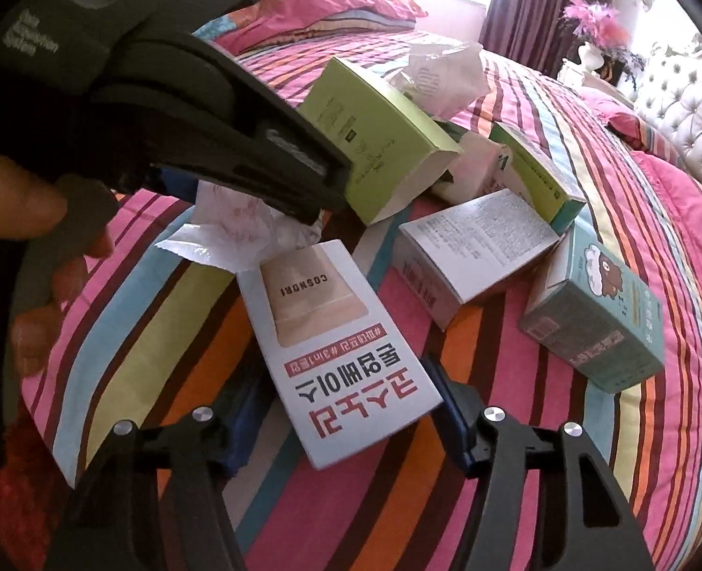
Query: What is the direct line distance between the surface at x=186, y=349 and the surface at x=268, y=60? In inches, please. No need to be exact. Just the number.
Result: 20
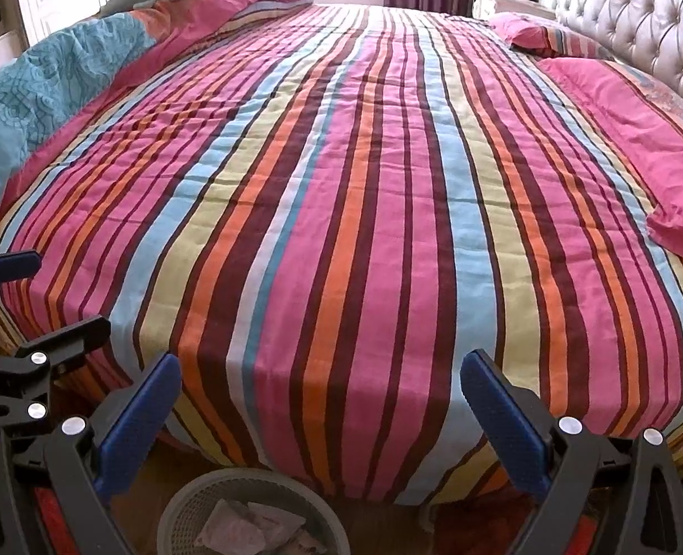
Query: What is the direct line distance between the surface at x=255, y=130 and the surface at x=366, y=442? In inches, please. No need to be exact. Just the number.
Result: 14
